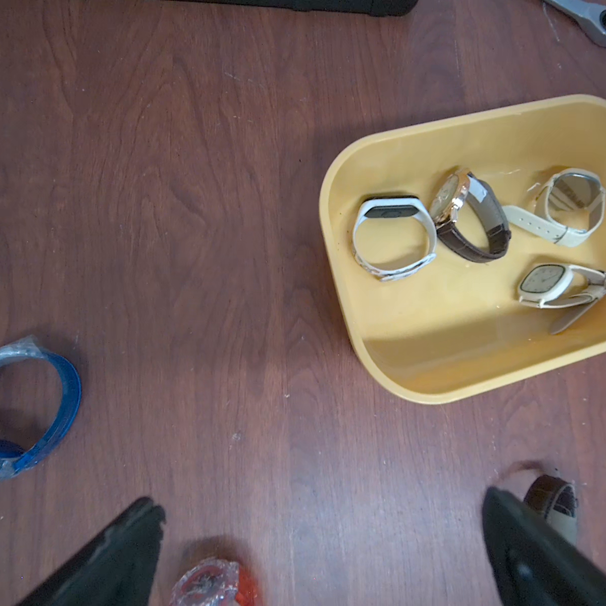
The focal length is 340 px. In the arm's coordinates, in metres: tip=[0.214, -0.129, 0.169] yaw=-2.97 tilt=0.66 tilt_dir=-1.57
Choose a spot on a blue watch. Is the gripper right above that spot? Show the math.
Blue watch: pixel (6, 414)
Spot straight below the gripper: (301, 421)
Offset right in the picture ~ -0.200 m
Offset up in the picture ~ 0.008 m
Picture right, in the arm's axes = (cos(yaw), sin(yaw)) = (cos(-2.97), sin(-2.97)) = (-0.985, -0.171)
Picture up, in the arm's axes = (-sin(yaw), cos(yaw)) = (0.171, -0.985)
Move = offset right * picture right + offset up * picture up = -0.200 * (-0.985, -0.171) + 0.008 * (0.171, -0.985) = (0.198, 0.026) m
New position = tip + move = (0.214, -0.129) + (0.198, 0.026) = (0.412, -0.103) m
Distance to move = sqrt(0.198**2 + 0.026**2) = 0.200 m
Lined up (within 0.02 m)? 0.200 >= 0.02, so no
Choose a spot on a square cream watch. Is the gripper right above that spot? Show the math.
Square cream watch: pixel (557, 288)
Spot straight below the gripper: (301, 421)
Offset right in the picture ~ 0.189 m
Offset up in the picture ~ 0.089 m
Picture right, in the arm's axes = (cos(yaw), sin(yaw)) = (cos(-2.97), sin(-2.97)) = (-0.985, -0.171)
Picture up, in the arm's axes = (-sin(yaw), cos(yaw)) = (0.171, -0.985)
Move = offset right * picture right + offset up * picture up = 0.189 * (-0.985, -0.171) + 0.089 * (0.171, -0.985) = (-0.171, -0.120) m
New position = tip + move = (0.214, -0.129) + (-0.171, -0.120) = (0.043, -0.249) m
Distance to move = sqrt((-0.171)**2 + (-0.120)**2) = 0.209 m
Lined up (within 0.02 m)? 0.209 >= 0.02, so no
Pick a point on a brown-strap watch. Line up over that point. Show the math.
Brown-strap watch: pixel (470, 220)
Spot straight below the gripper: (301, 421)
Offset right in the picture ~ 0.142 m
Offset up in the picture ~ 0.151 m
Picture right, in the arm's axes = (cos(yaw), sin(yaw)) = (cos(-2.97), sin(-2.97)) = (-0.985, -0.171)
Picture up, in the arm's axes = (-sin(yaw), cos(yaw)) = (0.171, -0.985)
Move = offset right * picture right + offset up * picture up = 0.142 * (-0.985, -0.171) + 0.151 * (0.171, -0.985) = (-0.114, -0.173) m
New position = tip + move = (0.214, -0.129) + (-0.114, -0.173) = (0.100, -0.302) m
Distance to move = sqrt((-0.114)**2 + (-0.173)**2) = 0.207 m
Lined up before the move (within 0.02 m)? 0.207 >= 0.02, so no
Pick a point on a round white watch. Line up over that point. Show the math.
Round white watch: pixel (557, 207)
Spot straight below the gripper: (301, 421)
Offset right in the picture ~ 0.221 m
Offset up in the picture ~ 0.163 m
Picture right, in the arm's axes = (cos(yaw), sin(yaw)) = (cos(-2.97), sin(-2.97)) = (-0.985, -0.171)
Picture up, in the arm's axes = (-sin(yaw), cos(yaw)) = (0.171, -0.985)
Move = offset right * picture right + offset up * picture up = 0.221 * (-0.985, -0.171) + 0.163 * (0.171, -0.985) = (-0.190, -0.198) m
New position = tip + move = (0.214, -0.129) + (-0.190, -0.198) = (0.024, -0.327) m
Distance to move = sqrt((-0.190)**2 + (-0.198)**2) = 0.274 m
Lined up before the move (within 0.02 m)? 0.274 >= 0.02, so no
